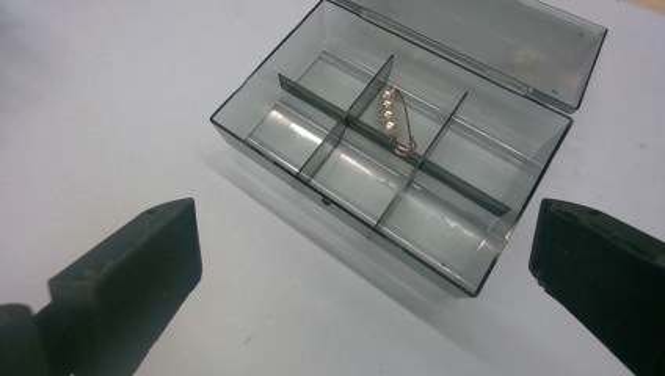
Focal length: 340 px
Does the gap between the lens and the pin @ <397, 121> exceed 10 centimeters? yes
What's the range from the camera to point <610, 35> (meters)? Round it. 0.26 meters
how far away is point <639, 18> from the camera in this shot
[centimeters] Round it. 27 centimeters
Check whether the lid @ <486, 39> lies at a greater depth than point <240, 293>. yes
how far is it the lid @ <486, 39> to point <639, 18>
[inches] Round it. 5 inches
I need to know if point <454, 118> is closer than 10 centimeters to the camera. no
